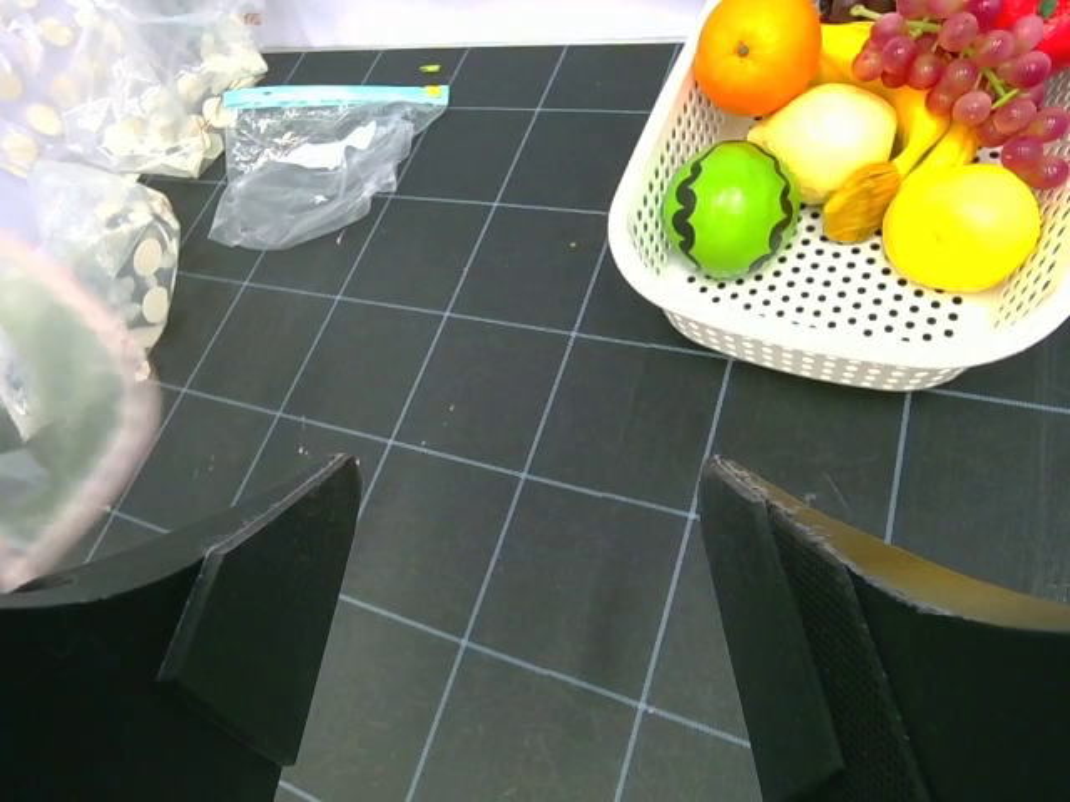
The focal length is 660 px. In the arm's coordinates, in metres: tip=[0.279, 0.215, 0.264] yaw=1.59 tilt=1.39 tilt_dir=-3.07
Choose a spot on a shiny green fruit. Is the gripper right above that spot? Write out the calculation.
Shiny green fruit: at (729, 209)
Going straight down, the gripper lands at: (661, 646)
Offset right in the picture ≈ 0.069 m
Offset up in the picture ≈ 0.225 m
Picture right, in the arm's axes = (cos(yaw), sin(yaw)) = (cos(1.59), sin(1.59)) = (-0.019, 1.000)
Picture up, in the arm's axes = (-sin(yaw), cos(yaw)) = (-1.000, -0.019)
Move = offset right * picture right + offset up * picture up = 0.069 * (-0.019, 1.000) + 0.225 * (-1.000, -0.019) = (-0.226, 0.065) m
Goal = tip + move = (0.279, 0.215) + (-0.226, 0.065) = (0.053, 0.280) m
Length of the move = sqrt((-0.226)^2 + 0.065^2) = 0.235 m
Lined up (within 0.02 m)? 0.235 >= 0.02, so no
